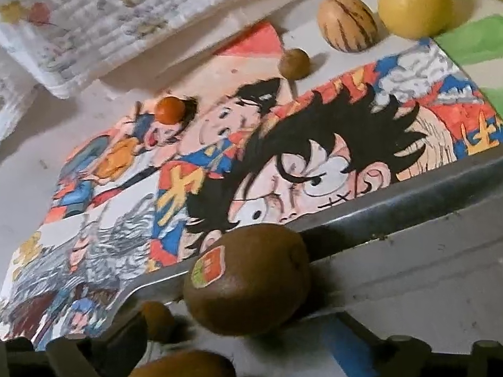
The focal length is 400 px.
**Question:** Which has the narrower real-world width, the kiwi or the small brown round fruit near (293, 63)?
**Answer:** The small brown round fruit

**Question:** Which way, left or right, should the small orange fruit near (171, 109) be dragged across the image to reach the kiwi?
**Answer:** Right

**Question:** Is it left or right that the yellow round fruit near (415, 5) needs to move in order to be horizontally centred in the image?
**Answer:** Left

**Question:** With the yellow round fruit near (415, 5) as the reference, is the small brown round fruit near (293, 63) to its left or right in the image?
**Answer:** Left

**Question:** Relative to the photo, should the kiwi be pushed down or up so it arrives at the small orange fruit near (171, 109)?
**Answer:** Up

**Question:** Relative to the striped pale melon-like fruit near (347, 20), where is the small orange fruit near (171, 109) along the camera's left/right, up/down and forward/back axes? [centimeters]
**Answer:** 16.1 cm to the left; 4.0 cm down; 13.4 cm forward

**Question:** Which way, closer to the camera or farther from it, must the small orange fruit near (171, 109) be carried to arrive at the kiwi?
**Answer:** Closer

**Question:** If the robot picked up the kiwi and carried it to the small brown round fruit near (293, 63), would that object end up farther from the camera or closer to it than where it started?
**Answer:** Farther

